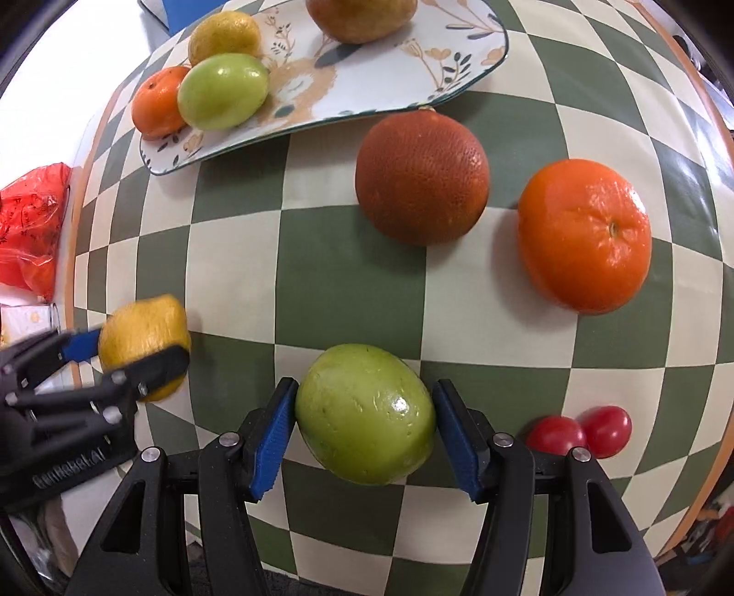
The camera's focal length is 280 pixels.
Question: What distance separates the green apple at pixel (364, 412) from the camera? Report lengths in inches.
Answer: roughly 3.4 inches

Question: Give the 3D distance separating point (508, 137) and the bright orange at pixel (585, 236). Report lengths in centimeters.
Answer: roughly 7.6 centimeters

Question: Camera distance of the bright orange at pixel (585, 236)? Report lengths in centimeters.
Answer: roughly 7.0 centimeters

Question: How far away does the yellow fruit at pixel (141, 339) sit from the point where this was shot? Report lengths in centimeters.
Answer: roughly 11.7 centimeters

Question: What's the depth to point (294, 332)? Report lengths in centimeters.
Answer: roughly 14.5 centimeters

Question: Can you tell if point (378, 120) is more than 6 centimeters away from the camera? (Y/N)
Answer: Y

